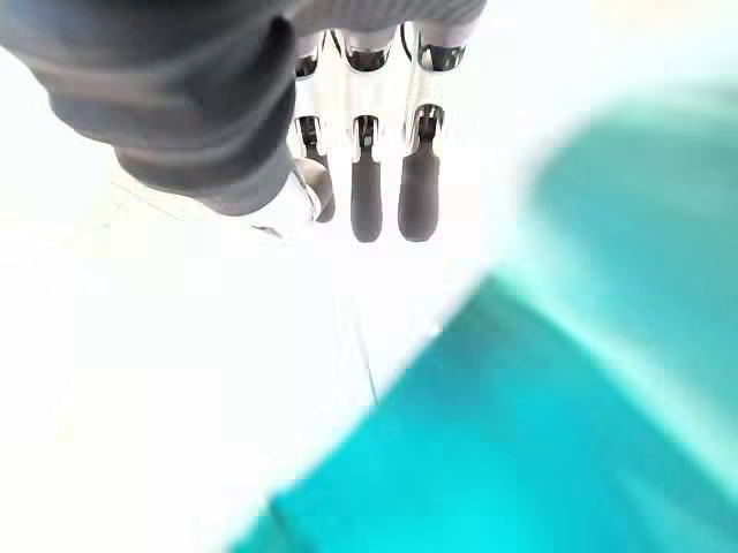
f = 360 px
### The spot at x=280, y=480 and the spot at x=230, y=62: which is further from the camera? Answer in a sentence.
The spot at x=280, y=480 is further.

### Compute the depth of the spot at x=661, y=522 in camera coordinates. Use millimeters. Tell me briefly.
Roughly 119 millimeters.

### What's the camera depth reading for the spot at x=299, y=164? Use millimeters. Answer in a sentence.
I'd estimate 100 millimeters.

### Tell me the distance from the viewpoint to the spot at x=200, y=175. Use millimeters. Tell me briefly.
54 millimeters or so.

### Tell me the distance from the viewpoint to the spot at x=291, y=157. Use millimeters. Tell me briefly.
70 millimeters or so.

